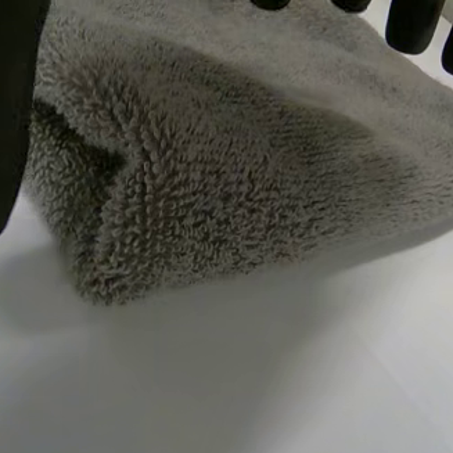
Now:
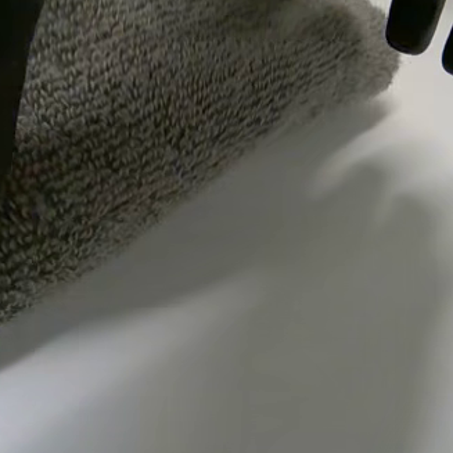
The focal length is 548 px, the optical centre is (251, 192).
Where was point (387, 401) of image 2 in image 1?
[259, 315]
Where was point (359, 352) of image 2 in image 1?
[248, 275]
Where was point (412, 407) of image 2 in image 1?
[277, 325]
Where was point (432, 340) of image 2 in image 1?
[310, 282]
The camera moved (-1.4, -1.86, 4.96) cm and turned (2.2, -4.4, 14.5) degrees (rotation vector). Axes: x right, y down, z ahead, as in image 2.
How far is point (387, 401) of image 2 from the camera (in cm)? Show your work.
Match in image 1: (259, 315)
Lens distortion: small
Corrected for the turn = (259, 315) rotated by (-2.2, 4.4, -14.5) degrees = (335, 327)
Parallax in y = 327 − 401 = -74 px
Pixels from centre = 327 − 192 = 135 px
Depth = (focal length × move down − pixels from centre × move ahead) ÷ parallax = (548 × (-1.86) − 135 × 4.96) ÷ (-74) = (-1019.28 − 669.6) ÷ (-74) = -1688.88 ÷ (-74) = 22.8 cm
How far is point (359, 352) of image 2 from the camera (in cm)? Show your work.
Match in image 1: (248, 275)
Lens distortion: small
Corrected for the turn = (248, 275) rotated by (-2.2, 4.4, -14.5) degrees = (314, 290)
Parallax in y = 290 − 352 = -62 px
Pixels from centre = 290 − 192 = 98 px
Depth = (focal length × move down − pixels from centre × move ahead) ÷ parallax = (548 × (-1.86) − 98 × 4.96) ÷ (-62) = (-1019.28 − 486.08) ÷ (-62) = -1505.36 ÷ (-62) = 24.3 cm
